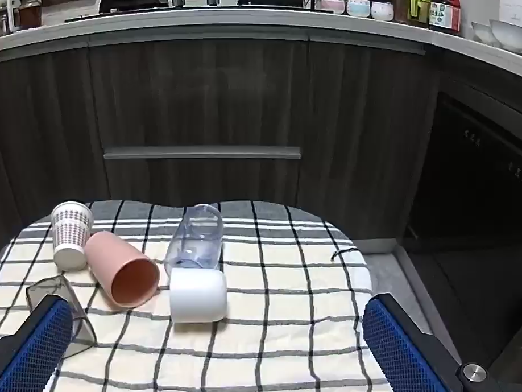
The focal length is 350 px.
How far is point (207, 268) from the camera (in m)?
0.426
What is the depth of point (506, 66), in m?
0.512
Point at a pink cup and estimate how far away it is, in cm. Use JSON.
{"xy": [128, 288], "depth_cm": 45.8}
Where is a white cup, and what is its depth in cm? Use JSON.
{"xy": [198, 293], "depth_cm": 39.3}
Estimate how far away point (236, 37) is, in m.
0.853
